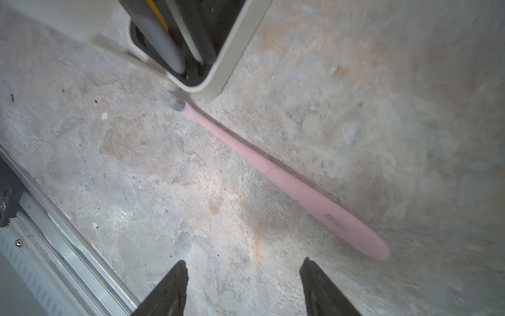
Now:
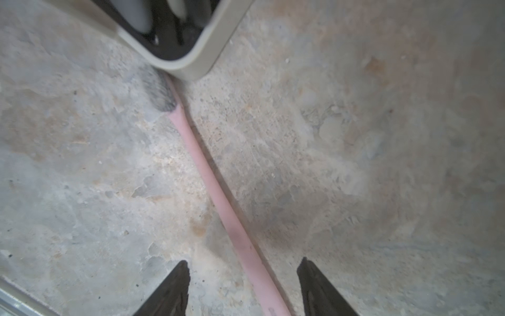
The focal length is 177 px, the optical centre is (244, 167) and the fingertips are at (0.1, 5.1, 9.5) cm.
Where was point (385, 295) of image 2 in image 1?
[388, 284]
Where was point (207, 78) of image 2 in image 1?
[220, 97]
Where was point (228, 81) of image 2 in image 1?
[233, 97]
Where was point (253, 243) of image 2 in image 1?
[256, 222]
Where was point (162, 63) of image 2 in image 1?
[190, 89]
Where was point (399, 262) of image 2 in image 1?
[397, 247]
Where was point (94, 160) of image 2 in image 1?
[150, 158]
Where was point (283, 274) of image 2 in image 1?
[283, 254]
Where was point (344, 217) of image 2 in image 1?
[333, 199]
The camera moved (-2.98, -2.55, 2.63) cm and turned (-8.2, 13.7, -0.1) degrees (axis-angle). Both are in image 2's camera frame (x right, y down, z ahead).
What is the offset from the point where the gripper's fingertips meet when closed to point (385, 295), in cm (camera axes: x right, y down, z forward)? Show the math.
In image 1: (388, 284)
Lens distortion: small
Corrected for the turn = (388, 284) rotated by (8.2, -13.7, 0.1) degrees = (321, 238)
Shift in x = 321 − 385 = -64 px
Pixels from centre = 321 − 244 = 77 px
Depth = (focal length × move right − pixels from centre × move ahead) ÷ shift = (177 × (-2.98) − 77 × 2.63) ÷ (-64) = (-527.46 − 202.51) ÷ (-64) = -729.97 ÷ (-64) = 11.4 cm
Right of the camera ≈ 9.1 cm
Down from the camera ≈ 7.6 cm
From the fingertips = (right, down, depth) − fingertips = (9.1, 7.6, 11.4) − (0.1, 5.1, 9.5) = (9.0, 2.5, 1.9) cm
Is that point where the fingertips would close? no
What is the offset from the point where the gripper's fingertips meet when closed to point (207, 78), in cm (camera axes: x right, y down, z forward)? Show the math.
In image 1: (220, 97)
Lens distortion: small
Corrected for the turn = (220, 97) rotated by (8.2, -13.7, 0.1) degrees = (171, 59)
Shift in x = 171 − 207 = -36 px
Pixels from centre = 171 − 244 = -73 px
Depth = (focal length × move right − pixels from centre × move ahead) ÷ shift = (177 × (-2.98) − (-73) × 2.63) ÷ (-36) = (-527.46 − (-191.99)) ÷ (-36) = -335.47 ÷ (-36) = 9.3 cm
Right of the camera ≈ -2.0 cm
Down from the camera ≈ -4.3 cm
From the fingertips = (right, down, depth) − fingertips = (-2.0, -4.3, 9.3) − (0.1, 5.1, 9.5) = (-2.1, -9.4, -0.2) cm
Is that point where the fingertips would close? no
